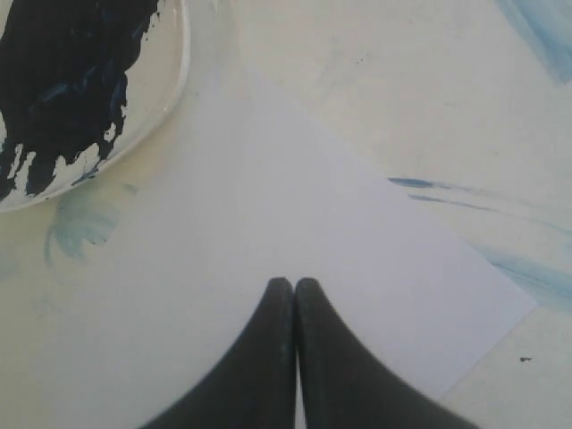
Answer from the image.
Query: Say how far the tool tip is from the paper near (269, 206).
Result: 11.7 centimetres
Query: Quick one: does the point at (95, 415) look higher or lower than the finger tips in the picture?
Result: lower
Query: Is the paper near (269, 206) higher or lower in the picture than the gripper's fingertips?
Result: higher
